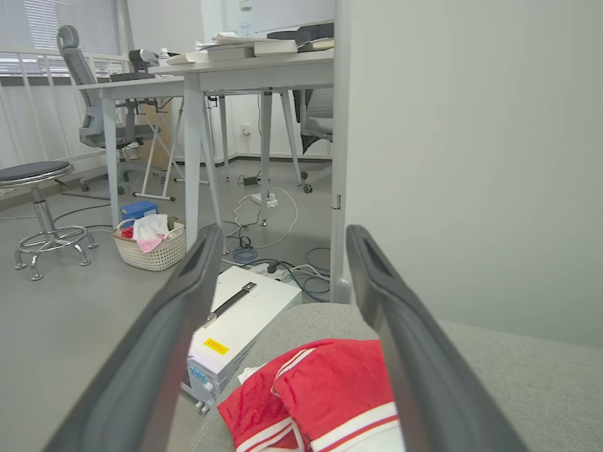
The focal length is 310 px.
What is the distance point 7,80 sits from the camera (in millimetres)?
1928

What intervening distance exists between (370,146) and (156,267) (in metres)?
1.041

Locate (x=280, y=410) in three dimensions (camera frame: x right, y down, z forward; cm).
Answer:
(-2.2, 18.8, 31.4)

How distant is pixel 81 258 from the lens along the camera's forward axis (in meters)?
1.403

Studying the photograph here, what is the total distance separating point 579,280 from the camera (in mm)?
588

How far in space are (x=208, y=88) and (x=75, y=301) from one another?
0.961 m

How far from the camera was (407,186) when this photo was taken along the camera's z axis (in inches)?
24.70

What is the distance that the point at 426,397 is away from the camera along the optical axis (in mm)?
60

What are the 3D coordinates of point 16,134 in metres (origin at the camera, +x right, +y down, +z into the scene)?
(-2.179, -0.705, 2.056)

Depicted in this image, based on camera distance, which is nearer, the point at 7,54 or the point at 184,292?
the point at 184,292

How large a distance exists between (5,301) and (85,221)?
32.97 inches

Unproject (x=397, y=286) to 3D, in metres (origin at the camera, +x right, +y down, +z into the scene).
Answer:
(0.024, 0.015, 0.082)

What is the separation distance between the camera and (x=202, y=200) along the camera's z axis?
214.3cm

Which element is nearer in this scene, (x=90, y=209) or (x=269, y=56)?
(x=269, y=56)

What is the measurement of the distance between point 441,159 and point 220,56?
0.572 meters

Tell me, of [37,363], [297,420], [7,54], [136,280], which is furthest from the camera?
[7,54]

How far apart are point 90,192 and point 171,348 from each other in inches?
113.89

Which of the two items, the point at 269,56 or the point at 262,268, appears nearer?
the point at 269,56

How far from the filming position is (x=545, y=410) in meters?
0.322

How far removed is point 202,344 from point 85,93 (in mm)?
2389

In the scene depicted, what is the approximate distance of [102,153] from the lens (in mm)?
2713

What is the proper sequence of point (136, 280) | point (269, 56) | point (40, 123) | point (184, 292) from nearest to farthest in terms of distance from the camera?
1. point (184, 292)
2. point (269, 56)
3. point (136, 280)
4. point (40, 123)

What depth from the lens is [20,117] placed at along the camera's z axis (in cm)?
205.9
